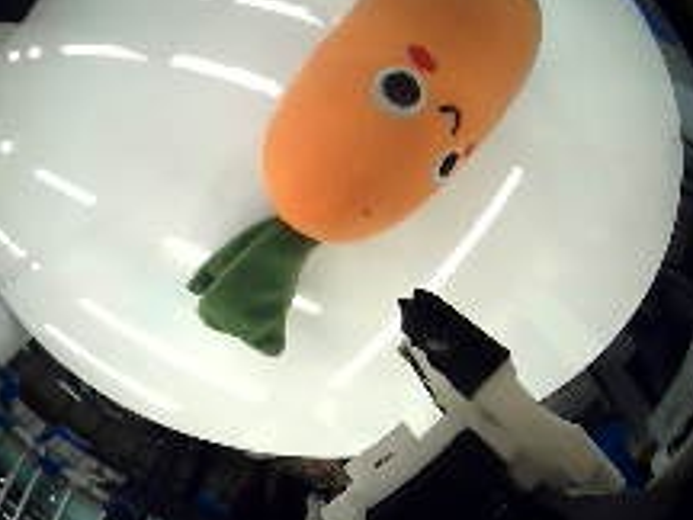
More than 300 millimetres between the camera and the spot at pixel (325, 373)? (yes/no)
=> no
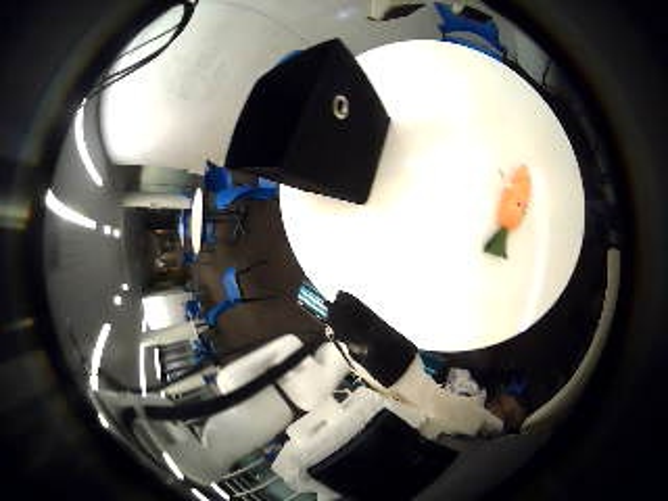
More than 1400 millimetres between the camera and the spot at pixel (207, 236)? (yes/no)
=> yes
